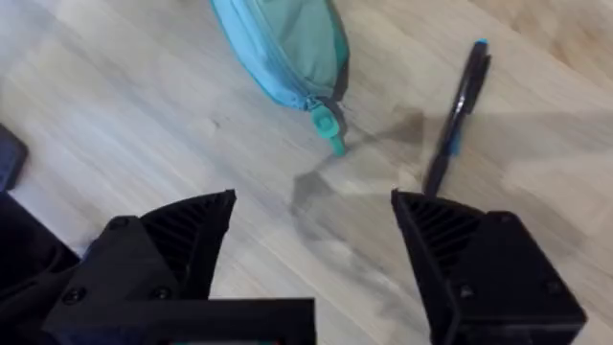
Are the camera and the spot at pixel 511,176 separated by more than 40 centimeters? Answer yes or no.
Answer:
No.
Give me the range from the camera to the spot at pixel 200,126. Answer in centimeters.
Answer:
Somewhere near 35.0 centimeters.
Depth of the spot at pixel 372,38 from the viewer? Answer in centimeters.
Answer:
I'd estimate 29.9 centimeters.
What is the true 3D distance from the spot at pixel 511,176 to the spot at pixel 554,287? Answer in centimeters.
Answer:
Roughly 20.4 centimeters in a straight line.
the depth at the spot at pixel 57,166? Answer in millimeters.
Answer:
It's 403 millimeters away.
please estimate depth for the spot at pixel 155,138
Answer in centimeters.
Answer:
Around 36.4 centimeters.
